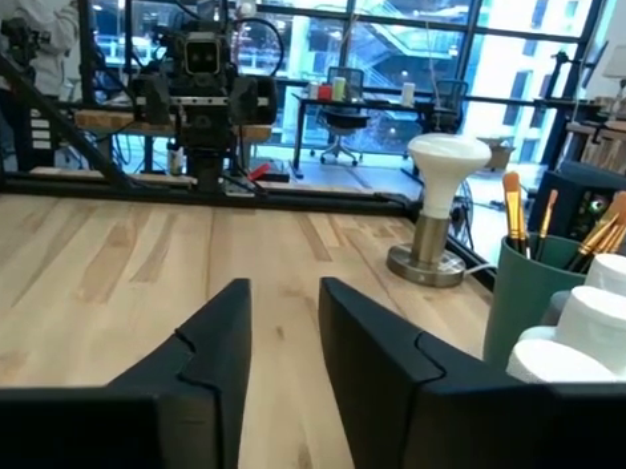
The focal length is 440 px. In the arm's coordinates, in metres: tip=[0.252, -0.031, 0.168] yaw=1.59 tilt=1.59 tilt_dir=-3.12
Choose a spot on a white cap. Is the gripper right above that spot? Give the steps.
White cap: pixel (545, 362)
Spot straight below the gripper: below the image
Gap right in the image ≈ 0.111 m
Gap up in the image ≈ 0.051 m
Image right, in the arm's axes = (cos(yaw), sin(yaw)) = (cos(1.59), sin(1.59)) = (-0.019, 1.000)
Image up, in the arm's axes = (-sin(yaw), cos(yaw)) = (-1.000, -0.019)
Move = gap right × image right + gap up × image up = 0.111 × (-0.019, 1.000) + 0.051 × (-1.000, -0.019) = (-0.053, 0.110) m
Target = tip + move = (0.252, -0.031) + (-0.053, 0.110) = (0.199, 0.079) m
Length of the move = √((-0.053)² + 0.110²) = 0.122 m
Lined up (within 0.02 m)? 0.122 ≥ 0.02, so no
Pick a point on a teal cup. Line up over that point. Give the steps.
Teal cup: pixel (530, 278)
Spot straight below the gripper: below the image
Gap right in the image ≈ 0.198 m
Gap up in the image ≈ 0.190 m
Image right, in the arm's axes = (cos(yaw), sin(yaw)) = (cos(1.59), sin(1.59)) = (-0.019, 1.000)
Image up, in the arm's axes = (-sin(yaw), cos(yaw)) = (-1.000, -0.019)
Move = gap right × image right + gap up × image up = 0.198 × (-0.019, 1.000) + 0.190 × (-1.000, -0.019) = (-0.194, 0.194) m
Target = tip + move = (0.252, -0.031) + (-0.194, 0.194) = (0.058, 0.163) m
Length of the move = √((-0.194)² + 0.194²) = 0.274 m
Lined up before moving (within 0.02 m)? 0.274 ≥ 0.02, so no
